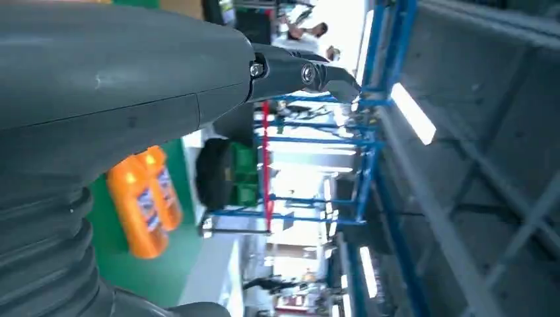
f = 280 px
[request] camera distance: pixel (236, 114) less than pixel (267, 24)? Write 1 for yes and 0 for no.
[reply] 1
[request] I want to know how far pixel (302, 113) is from the camera.
[reply] Around 3.99 meters
[request] Give the 3D distance separating pixel (236, 114) and pixel (302, 113).
[reply] Around 2.97 meters
